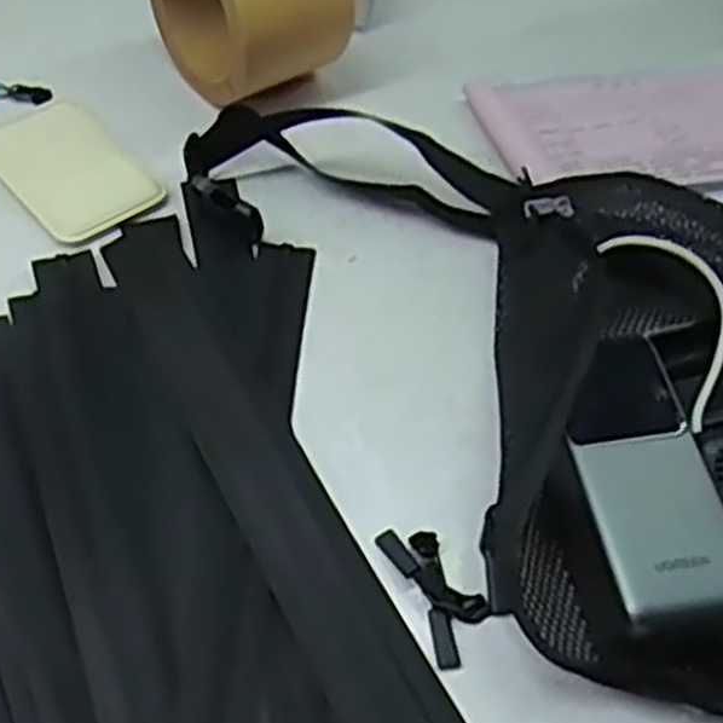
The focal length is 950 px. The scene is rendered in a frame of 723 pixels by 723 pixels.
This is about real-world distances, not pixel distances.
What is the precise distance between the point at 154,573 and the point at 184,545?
17 mm

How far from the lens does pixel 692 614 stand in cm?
35.5

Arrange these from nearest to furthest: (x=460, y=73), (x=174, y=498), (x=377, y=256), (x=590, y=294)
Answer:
1. (x=174, y=498)
2. (x=590, y=294)
3. (x=377, y=256)
4. (x=460, y=73)

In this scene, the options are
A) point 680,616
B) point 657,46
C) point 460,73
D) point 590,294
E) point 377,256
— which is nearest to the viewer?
point 680,616

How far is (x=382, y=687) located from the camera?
0.366 m

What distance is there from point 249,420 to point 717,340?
0.225 meters

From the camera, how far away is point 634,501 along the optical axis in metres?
0.377

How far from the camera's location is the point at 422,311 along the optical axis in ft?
1.599

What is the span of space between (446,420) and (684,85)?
0.310m

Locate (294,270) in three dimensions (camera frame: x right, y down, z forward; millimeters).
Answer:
(-35, -48, 495)

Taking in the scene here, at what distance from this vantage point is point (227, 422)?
0.424 m

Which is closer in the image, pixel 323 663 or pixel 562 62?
pixel 323 663

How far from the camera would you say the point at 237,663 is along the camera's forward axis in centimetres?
36.2

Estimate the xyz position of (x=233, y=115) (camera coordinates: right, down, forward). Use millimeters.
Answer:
(-70, -134, 514)

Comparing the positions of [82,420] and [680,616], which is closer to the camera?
[680,616]

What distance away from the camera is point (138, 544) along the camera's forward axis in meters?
0.383

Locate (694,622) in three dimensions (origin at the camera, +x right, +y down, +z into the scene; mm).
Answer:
(124, 97, 358)

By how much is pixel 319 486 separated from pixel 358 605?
0.192ft

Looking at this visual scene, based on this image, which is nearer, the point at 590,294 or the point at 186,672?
the point at 186,672

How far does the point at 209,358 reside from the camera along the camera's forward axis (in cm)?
44.4

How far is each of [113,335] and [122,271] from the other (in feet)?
0.139

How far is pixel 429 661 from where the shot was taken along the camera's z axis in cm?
37.9

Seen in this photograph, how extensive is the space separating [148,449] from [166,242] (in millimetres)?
129
